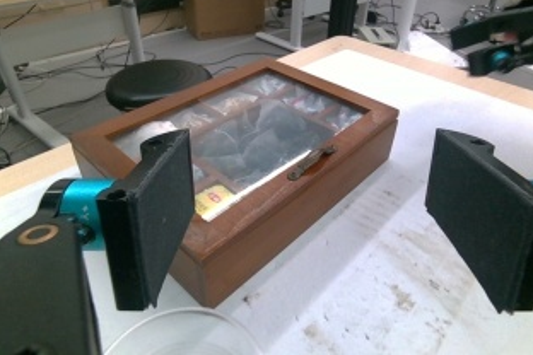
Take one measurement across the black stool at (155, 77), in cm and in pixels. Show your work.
Real span ≈ 29.6 cm
Opposite edges: (106, 96), (196, 63)
Span in pixels = √((196 − 106)² + (96 − 63)²) = 96 px
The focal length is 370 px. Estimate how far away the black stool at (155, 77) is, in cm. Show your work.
Distance = focal length × real span / span in pixels = 370 × 29.6 / 96 = 114.1 cm
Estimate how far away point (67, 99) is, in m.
1.897
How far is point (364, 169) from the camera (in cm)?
37.4
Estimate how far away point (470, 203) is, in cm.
8.9
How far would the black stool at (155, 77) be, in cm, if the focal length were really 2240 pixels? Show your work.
Distance = focal length × real span / span in pixels = 2240 × 29.6 / 96 = 690.7 cm
